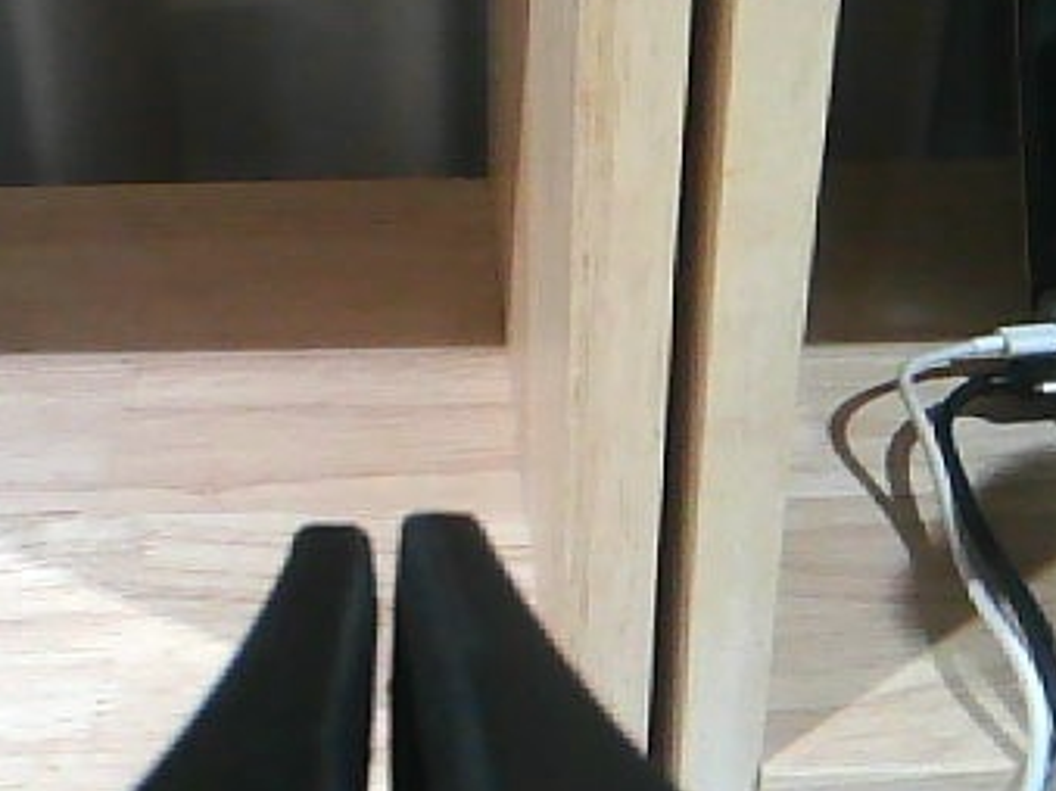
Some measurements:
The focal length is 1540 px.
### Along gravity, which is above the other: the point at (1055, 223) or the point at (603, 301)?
The point at (603, 301)

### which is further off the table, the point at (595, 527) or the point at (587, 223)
The point at (587, 223)

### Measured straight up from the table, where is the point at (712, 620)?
0.038 m

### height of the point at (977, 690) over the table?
0.000 m

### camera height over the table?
0.238 m

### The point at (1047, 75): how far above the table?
0.073 m

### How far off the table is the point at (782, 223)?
0.123 m

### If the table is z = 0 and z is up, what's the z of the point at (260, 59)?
0.022 m

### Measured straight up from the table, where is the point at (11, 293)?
0.000 m

